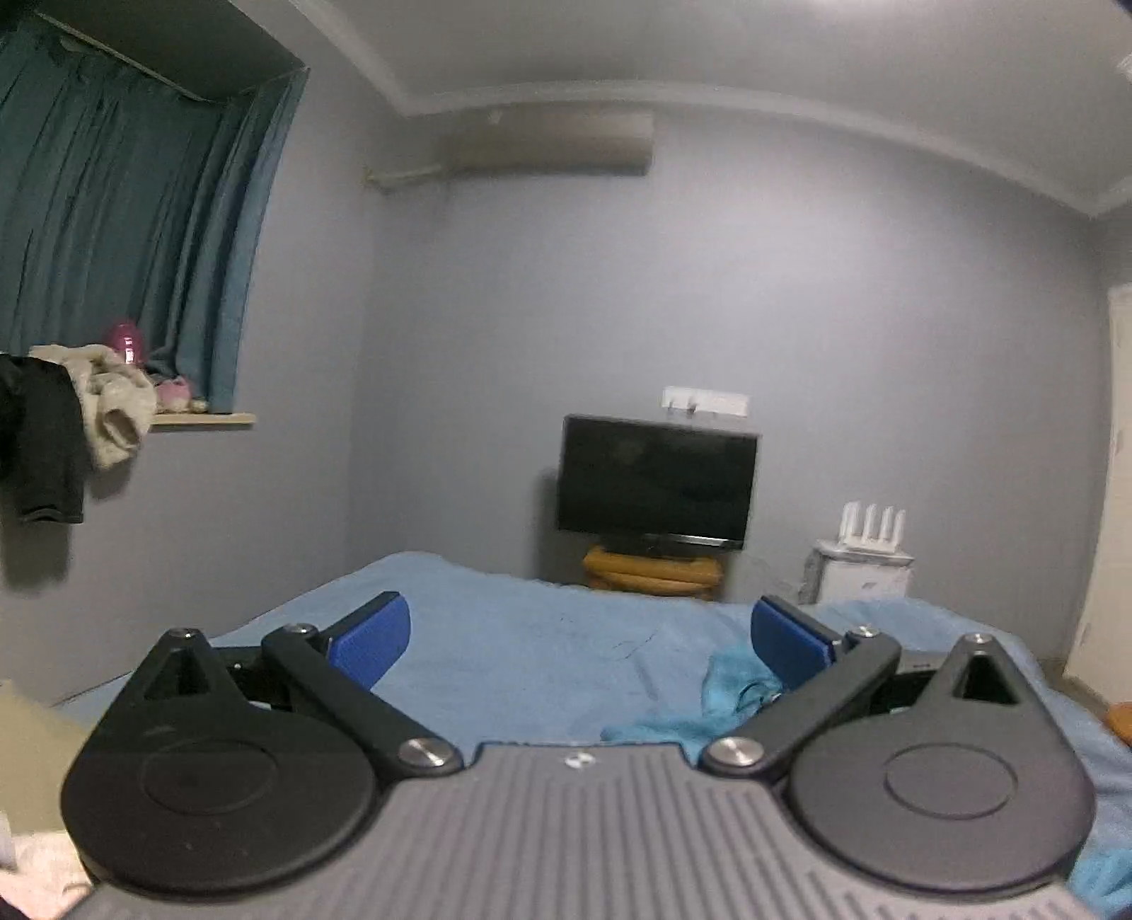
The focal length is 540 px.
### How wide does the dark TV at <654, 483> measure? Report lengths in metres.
0.512 m

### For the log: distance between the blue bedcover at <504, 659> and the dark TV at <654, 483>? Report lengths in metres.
1.442 m

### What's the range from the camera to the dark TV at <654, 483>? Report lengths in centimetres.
226.4 cm

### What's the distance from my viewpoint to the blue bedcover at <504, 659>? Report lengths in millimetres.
927 mm

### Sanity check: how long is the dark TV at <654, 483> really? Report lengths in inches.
32.8 in

